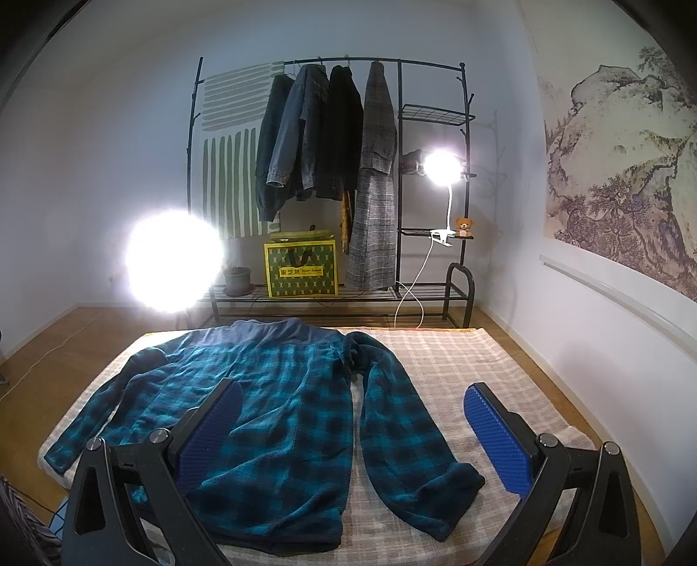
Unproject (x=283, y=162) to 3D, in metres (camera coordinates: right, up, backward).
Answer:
(-0.247, 0.525, -0.890)

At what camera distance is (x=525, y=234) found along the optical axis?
122.6 cm

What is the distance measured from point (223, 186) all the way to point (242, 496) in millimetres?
1309

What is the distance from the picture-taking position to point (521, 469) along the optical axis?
0.062 metres

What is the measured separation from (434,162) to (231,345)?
965 millimetres

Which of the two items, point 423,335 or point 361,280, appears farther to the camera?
point 361,280

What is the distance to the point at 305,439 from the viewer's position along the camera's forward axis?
14.83 inches

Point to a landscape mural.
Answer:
(619, 166)

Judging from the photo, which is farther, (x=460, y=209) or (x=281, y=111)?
(x=460, y=209)

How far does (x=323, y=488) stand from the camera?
302 mm

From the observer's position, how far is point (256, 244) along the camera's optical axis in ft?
4.398

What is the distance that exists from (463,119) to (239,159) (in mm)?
1146

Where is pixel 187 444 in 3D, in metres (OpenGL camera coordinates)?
(-0.052, -0.046, -0.067)

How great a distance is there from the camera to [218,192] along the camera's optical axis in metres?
1.161

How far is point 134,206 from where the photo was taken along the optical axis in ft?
5.022

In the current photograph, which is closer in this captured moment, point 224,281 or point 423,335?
point 423,335

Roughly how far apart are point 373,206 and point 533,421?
923 mm

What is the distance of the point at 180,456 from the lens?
62 millimetres
